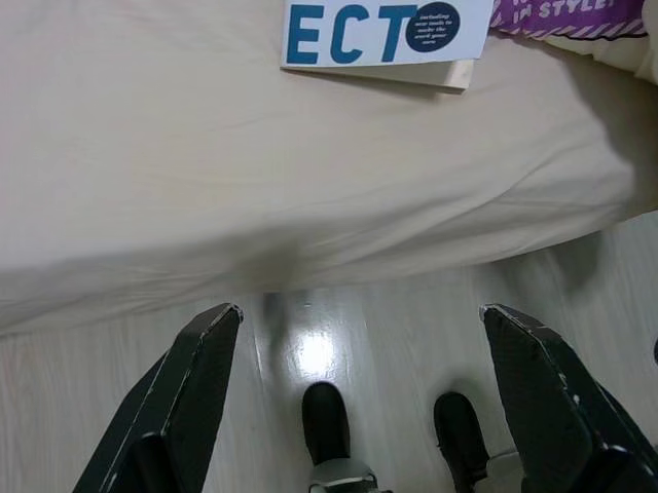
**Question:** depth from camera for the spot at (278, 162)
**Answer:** 31.5 cm

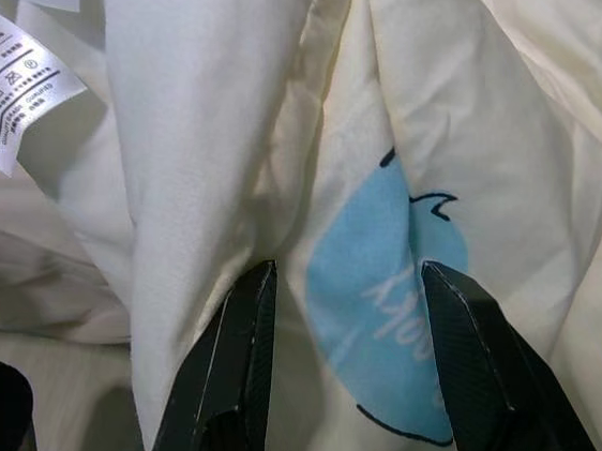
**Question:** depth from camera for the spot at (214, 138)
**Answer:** 9.2 cm

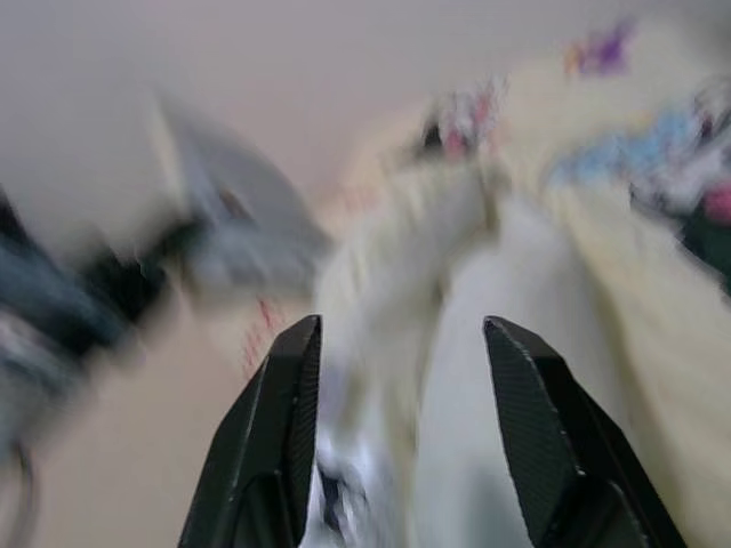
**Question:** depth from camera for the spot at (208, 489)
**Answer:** 6.7 cm

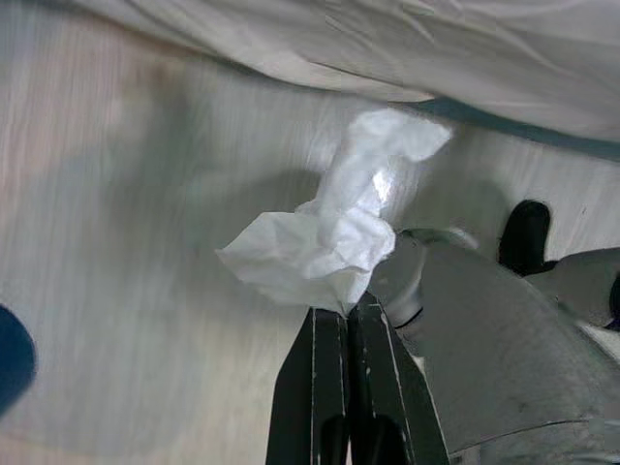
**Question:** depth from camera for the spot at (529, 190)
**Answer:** 61.4 cm

